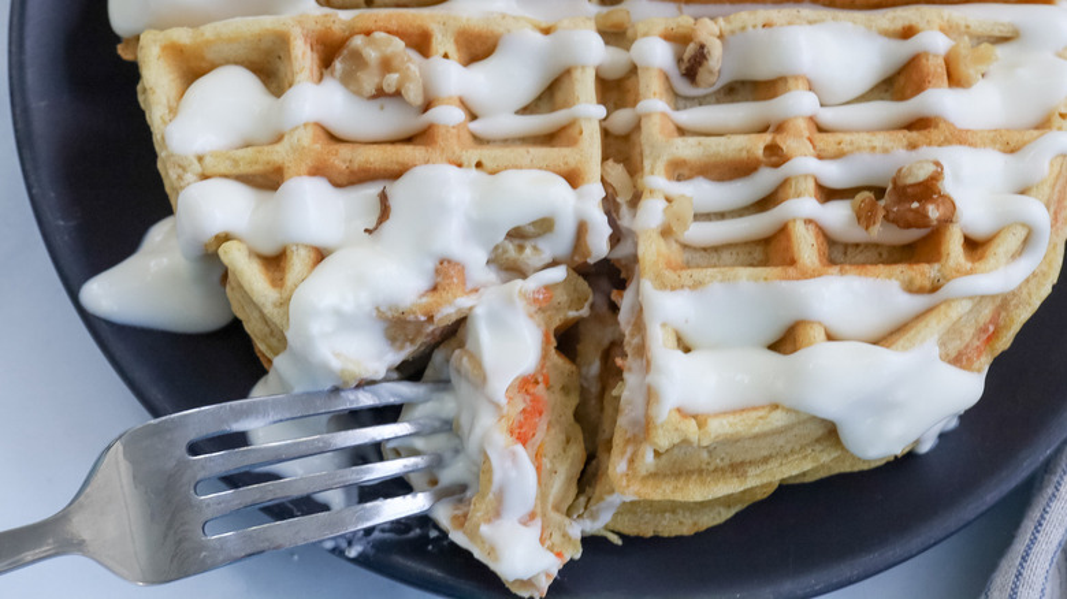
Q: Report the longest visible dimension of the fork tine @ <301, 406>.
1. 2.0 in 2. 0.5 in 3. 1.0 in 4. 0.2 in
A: 1
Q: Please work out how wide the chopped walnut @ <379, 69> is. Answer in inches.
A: 0.5 in
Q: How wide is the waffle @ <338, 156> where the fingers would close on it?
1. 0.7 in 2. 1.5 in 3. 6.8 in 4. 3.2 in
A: 4
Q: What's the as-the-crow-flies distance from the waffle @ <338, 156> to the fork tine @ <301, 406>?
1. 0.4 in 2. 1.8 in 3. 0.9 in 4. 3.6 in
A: 2
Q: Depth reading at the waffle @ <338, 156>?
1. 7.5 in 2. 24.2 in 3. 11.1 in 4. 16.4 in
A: 3
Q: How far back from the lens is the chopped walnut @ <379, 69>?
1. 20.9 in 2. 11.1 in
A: 2
